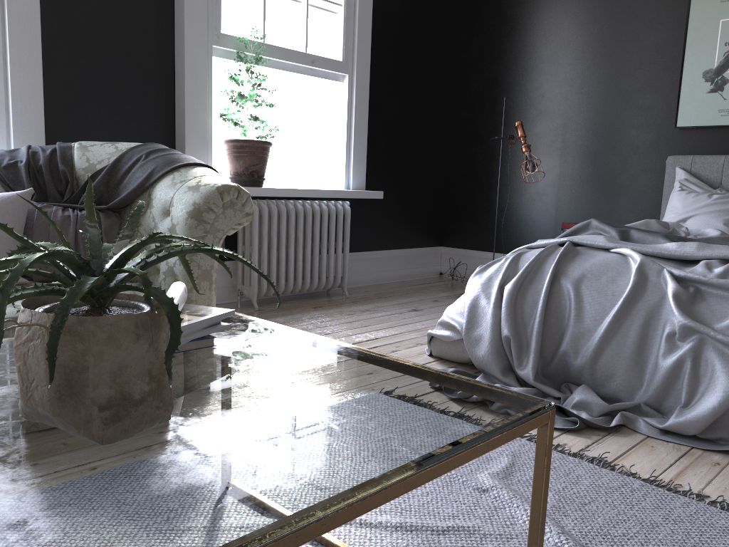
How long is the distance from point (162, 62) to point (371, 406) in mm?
3943

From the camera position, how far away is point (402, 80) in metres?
6.15

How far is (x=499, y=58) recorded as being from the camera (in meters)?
6.28

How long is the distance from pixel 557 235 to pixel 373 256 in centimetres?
176

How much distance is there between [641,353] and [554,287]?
0.53 metres

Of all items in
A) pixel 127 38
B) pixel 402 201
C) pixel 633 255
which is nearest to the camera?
pixel 633 255

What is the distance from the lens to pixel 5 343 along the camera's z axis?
56.9 inches

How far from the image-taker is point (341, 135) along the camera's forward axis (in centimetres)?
560

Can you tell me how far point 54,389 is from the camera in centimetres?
90

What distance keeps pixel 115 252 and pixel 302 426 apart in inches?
16.5

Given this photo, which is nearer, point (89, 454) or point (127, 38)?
point (89, 454)

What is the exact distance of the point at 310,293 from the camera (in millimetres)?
5539

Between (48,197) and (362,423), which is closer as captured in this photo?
(362,423)

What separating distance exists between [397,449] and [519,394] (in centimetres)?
38

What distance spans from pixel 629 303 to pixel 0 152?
10.4ft

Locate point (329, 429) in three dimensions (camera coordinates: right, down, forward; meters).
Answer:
(-0.06, 0.23, 1.01)

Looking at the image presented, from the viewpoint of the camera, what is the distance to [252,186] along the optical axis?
4.71 m

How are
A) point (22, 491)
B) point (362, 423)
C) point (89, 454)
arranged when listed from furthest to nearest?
1. point (362, 423)
2. point (89, 454)
3. point (22, 491)

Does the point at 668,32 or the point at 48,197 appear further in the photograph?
the point at 668,32

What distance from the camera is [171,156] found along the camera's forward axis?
321 cm

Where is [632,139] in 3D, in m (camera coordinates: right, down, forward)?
(2.32, -1.26, 5.45)

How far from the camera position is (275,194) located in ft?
15.9

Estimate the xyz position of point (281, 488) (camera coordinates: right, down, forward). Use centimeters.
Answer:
(-11, 26, 81)
